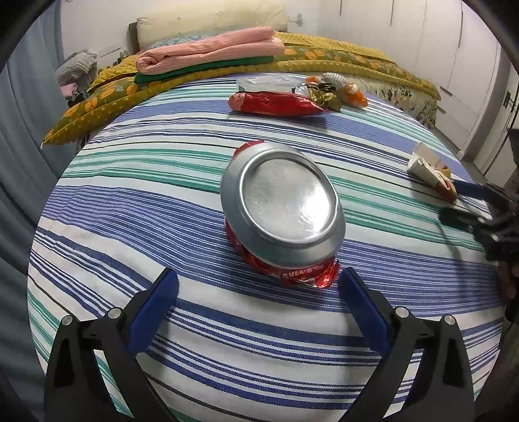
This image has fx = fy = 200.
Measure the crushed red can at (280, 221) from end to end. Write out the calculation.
True size ≈ 6.5 cm
Opposite edges: (274, 276), (289, 146)
Size in the image = sqrt((289 - 274)^2 + (276 - 146)^2) = 131 px
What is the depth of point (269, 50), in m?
0.341
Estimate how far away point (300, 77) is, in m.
0.365
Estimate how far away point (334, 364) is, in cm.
8.1
